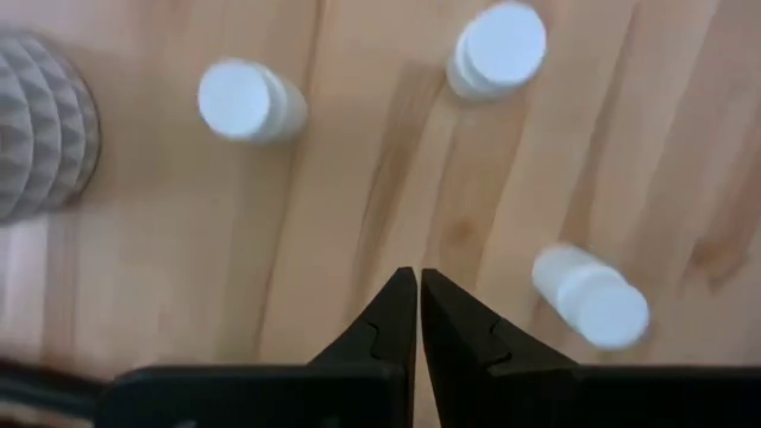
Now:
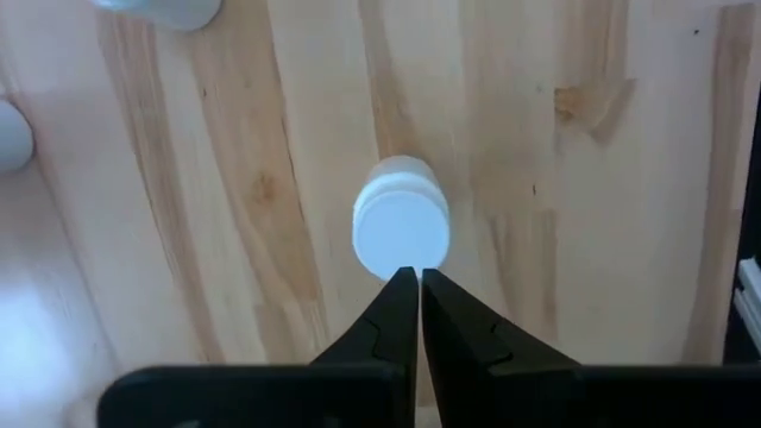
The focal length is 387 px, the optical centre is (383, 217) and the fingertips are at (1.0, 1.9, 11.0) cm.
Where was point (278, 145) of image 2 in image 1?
[489, 204]
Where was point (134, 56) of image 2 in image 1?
[417, 101]
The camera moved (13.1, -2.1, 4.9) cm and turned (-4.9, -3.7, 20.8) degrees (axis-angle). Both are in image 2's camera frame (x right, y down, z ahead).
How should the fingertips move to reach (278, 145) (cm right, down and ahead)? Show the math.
Same point in image 1: (489, 204)
Lens distortion: small
With the camera's turn undone = (489, 204) rotated by (4.9, 3.7, -20.8) degrees = (499, 128)
Shift in x = 499 − 278 = 221 px
Pixels from centre = 499 − 383 = 116 px
Depth = (focal length × move right − pixels from centre × move ahead) ÷ shift = (387 × 13.1 − 116 × 4.9) ÷ 221 = (5069.7 − 568.4) ÷ 221 = 4501.3 ÷ 221 = 20.4 cm
Right of the camera = (x − centre x) × depth ÷ focal length = (278 − 383) × 20.4 ÷ 387 = -5.5 cm
Down from the camera = (y − centre y) × depth ÷ focal length = (145 − 217) × 20.4 ÷ 387 = -3.8 cm
Offset = (right, down, depth) − fingertips = (-5.5, -3.8, 20.4) − (1.0, 1.9, 11.0) = (-6.5, -5.7, 9.4) cm
If I closed now, would that point be between the fingertips? no
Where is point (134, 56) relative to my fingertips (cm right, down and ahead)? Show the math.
Same point in image 1: (417, 101)
Lens distortion: small
With the camera's turn undone = (417, 101) rotated by (4.9, 3.7, -20.8) degrees = (392, 55)
Shift in x = 392 − 134 = 258 px
Pixels from centre = 392 − 383 = 9 px
Depth = (focal length × move right − pixels from centre × move ahead) ÷ shift = (387 × 13.1 − 9 × 4.9) ÷ 258 = (5069.7 − 44.1) ÷ 258 = 5025.6 ÷ 258 = 19.5 cm
Right of the camera ≈ -12.7 cm
Down from the camera ≈ -8.3 cm
Offset = (right, down, depth) − fingertips = (-12.7, -8.3, 19.5) − (1.0, 1.9, 11.0) = (-13.7, -10.2, 8.5) cm
If I closed now, would that point be between the fingertips? no
